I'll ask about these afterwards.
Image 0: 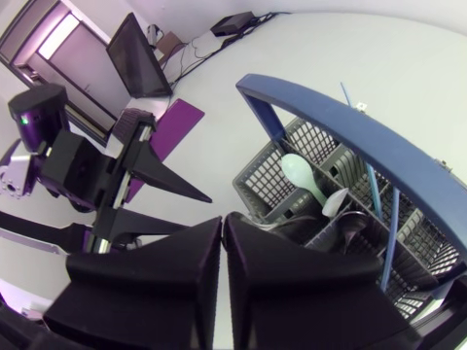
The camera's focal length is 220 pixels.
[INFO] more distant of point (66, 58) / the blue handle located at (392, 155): point (66, 58)
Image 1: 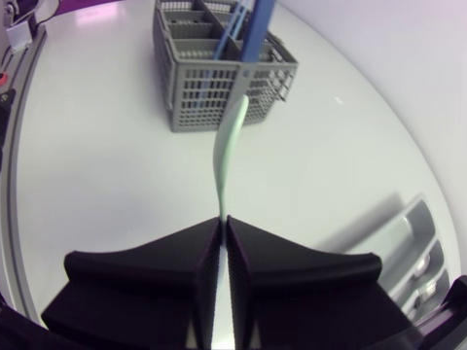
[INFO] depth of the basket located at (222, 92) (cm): 23.7
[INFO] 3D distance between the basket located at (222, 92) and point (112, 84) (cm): 19.9
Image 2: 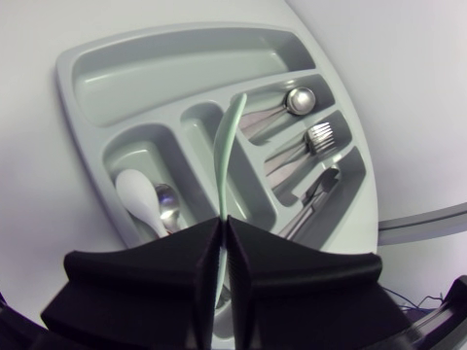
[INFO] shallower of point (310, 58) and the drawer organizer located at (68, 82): drawer organizer located at (68, 82)
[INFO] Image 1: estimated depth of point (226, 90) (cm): 23.4
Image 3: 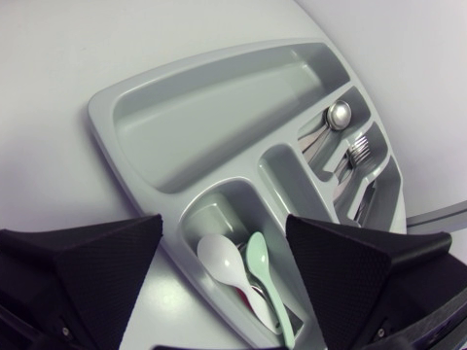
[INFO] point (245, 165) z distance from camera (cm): 14.9
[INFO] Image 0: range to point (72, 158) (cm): 13.0
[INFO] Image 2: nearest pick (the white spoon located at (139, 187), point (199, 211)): white spoon located at (139, 187)
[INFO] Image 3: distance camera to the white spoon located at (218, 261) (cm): 13.6
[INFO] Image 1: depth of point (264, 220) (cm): 26.1
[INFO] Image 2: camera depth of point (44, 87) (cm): 13.1
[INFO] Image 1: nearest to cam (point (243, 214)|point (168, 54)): point (168, 54)
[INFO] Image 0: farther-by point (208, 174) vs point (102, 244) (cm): 29.6
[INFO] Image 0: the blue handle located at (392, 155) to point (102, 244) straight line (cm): 21.2
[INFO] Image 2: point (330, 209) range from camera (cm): 28.7
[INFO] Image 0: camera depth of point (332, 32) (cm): 47.4
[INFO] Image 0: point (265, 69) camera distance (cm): 55.3
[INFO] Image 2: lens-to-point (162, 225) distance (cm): 15.9
